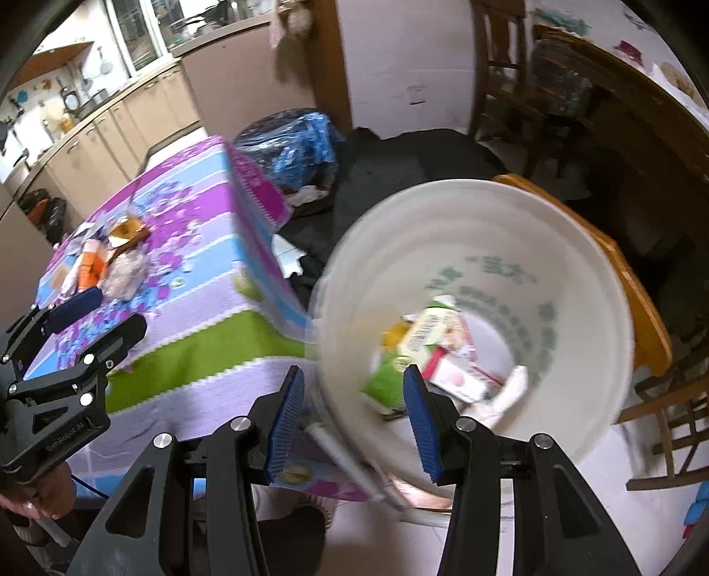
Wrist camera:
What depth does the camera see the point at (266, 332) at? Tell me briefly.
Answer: Around 212 millimetres.
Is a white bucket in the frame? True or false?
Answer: true
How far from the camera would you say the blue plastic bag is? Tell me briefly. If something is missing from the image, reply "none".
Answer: Close to 784 millimetres.
